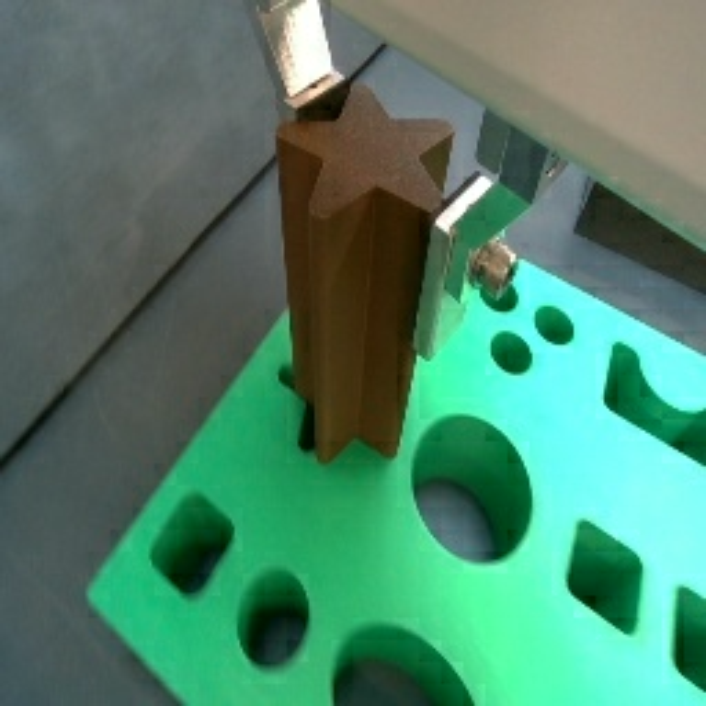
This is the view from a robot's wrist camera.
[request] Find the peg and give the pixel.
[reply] [354, 277]
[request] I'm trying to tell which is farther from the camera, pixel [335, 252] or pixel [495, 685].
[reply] I think pixel [495, 685].
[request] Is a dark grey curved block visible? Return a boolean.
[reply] False
